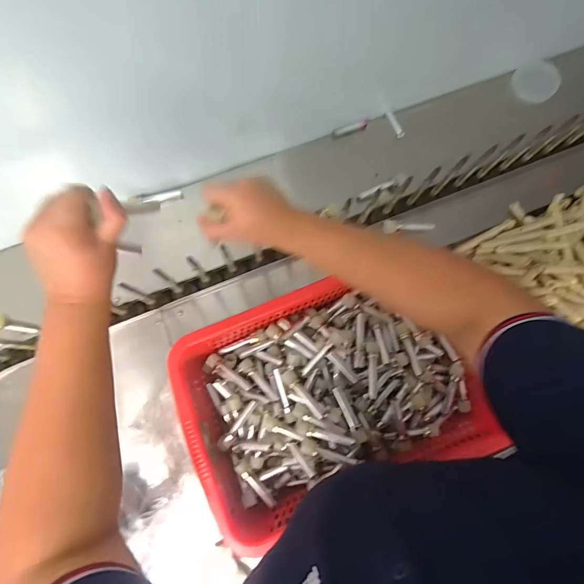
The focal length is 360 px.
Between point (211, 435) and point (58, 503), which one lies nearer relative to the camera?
point (58, 503)

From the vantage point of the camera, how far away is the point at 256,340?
0.67m

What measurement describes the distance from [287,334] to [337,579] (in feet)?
1.40

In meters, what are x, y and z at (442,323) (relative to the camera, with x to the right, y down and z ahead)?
(0.160, 0.034, 0.383)

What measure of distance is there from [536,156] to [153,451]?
0.86 metres

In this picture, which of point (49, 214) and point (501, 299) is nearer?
point (49, 214)

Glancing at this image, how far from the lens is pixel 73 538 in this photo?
0.31 m

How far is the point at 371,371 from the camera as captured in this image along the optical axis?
0.63 metres

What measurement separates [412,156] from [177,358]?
0.66 m

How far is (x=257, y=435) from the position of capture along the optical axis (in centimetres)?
64.4

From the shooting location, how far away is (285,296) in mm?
640

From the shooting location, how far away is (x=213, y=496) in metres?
0.56

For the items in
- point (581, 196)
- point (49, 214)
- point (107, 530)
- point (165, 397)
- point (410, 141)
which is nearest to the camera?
point (49, 214)

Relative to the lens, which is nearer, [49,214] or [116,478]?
[49,214]

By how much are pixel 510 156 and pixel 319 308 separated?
0.43 m

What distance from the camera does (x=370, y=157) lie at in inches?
27.82

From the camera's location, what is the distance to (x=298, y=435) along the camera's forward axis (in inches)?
24.44

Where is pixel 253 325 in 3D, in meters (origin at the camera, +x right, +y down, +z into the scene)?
(-0.069, 0.060, 0.650)

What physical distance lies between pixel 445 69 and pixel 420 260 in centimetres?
63.6

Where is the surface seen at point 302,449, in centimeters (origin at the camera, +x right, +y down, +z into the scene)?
(1.7, 26.5, 60.9)

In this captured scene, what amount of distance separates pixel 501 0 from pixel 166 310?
1649 mm

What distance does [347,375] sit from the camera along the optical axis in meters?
0.64

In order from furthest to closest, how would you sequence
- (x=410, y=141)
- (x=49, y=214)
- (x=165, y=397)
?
(x=410, y=141) > (x=165, y=397) > (x=49, y=214)
